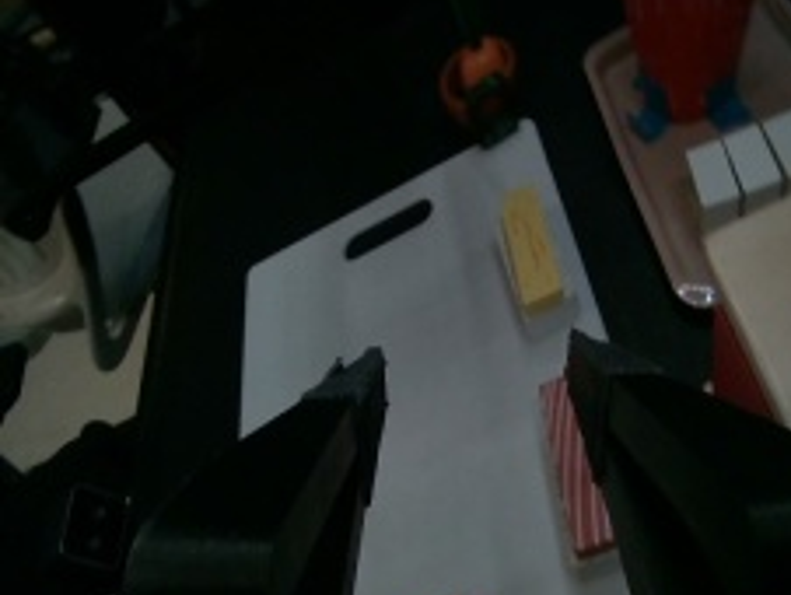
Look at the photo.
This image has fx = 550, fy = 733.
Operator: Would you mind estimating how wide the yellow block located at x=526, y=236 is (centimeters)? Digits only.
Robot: 2.8
